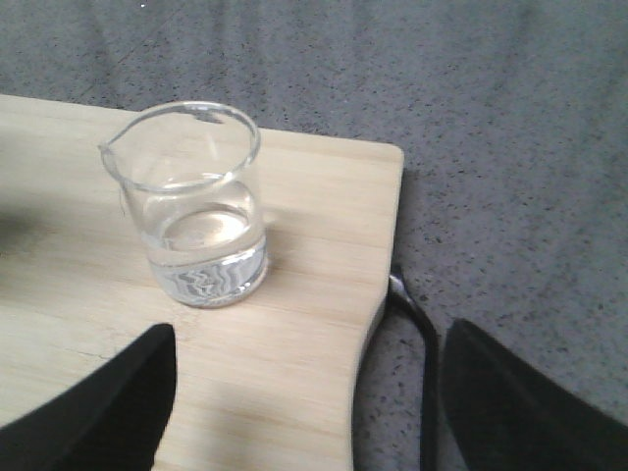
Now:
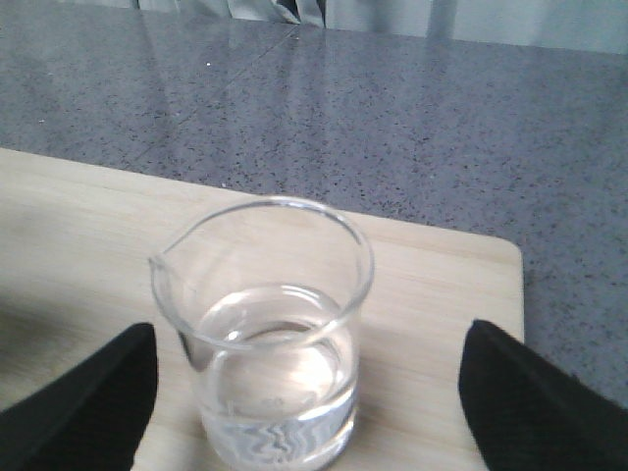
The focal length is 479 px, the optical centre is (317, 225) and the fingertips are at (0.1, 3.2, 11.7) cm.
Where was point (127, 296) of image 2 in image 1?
[85, 200]
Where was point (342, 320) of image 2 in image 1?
[237, 173]
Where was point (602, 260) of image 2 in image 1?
[474, 160]
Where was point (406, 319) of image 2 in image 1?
[311, 204]
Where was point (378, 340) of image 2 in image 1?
[288, 219]
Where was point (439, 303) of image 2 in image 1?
[336, 192]
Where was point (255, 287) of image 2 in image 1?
[183, 176]
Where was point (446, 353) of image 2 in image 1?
[339, 224]
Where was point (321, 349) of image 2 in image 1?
[235, 215]
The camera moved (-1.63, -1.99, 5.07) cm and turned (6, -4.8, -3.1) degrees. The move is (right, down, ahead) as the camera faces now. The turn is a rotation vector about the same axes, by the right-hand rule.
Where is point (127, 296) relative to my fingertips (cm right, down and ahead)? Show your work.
Same point in image 1: (85, 200)
Lens distortion: small
Corrected for the turn = (85, 200) rotated by (-6, 4.8, 3.1) degrees = (133, 239)
Disparity in y = 239 − 296 = -57 px
Pixels from centre = 239 − 225 = 14 px
Depth = (focal length × move down − pixels from centre × move ahead) ÷ disparity = (479 × (-1.99) − 14 × 5.07) ÷ (-57) = (-953.21 − 70.98) ÷ (-57) = -1024.19 ÷ (-57) = 18.0 cm
Right of the camera = (x − centre x) × depth ÷ focal length = (127 − 317) × 18.0 ÷ 479 = -7.1 cm
Down from the camera = (y − centre y) × depth ÷ focal length = (296 − 225) × 18.0 ÷ 479 = 2.7 cm
Offset = (right, down, depth) − fingertips = (-7.1, 2.7, 18.0) − (0.1, 3.2, 11.7) = (-7.2, -0.5, 6.3) cm
Is that point where the fingertips would close? no
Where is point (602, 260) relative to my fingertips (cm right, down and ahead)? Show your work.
Same point in image 1: (474, 160)
Lens distortion: small
Corrected for the turn = (474, 160) rotated by (-6, 4.8, 3.1) degrees = (520, 219)
Disparity in x = 520 − 602 = -82 px
Pixels from centre = 520 − 317 = 203 px
Depth = (focal length × move right − pixels from centre × move ahead) ÷ disparity = (479 × (-1.63) − 203 × 5.07) ÷ (-82) = (-780.77 − 1029.21) ÷ (-82) = -1809.98 ÷ (-82) = 22.1 cm
Right of the camera ≈ 13.0 cm
Down from the camera ≈ 1.6 cm
Offset = (right, down, depth) − fingertips = (13.0, 1.6, 22.1) − (0.1, 3.2, 11.7) = (12.9, -1.6, 10.4) cm
Is that point where the fingertips would close? no
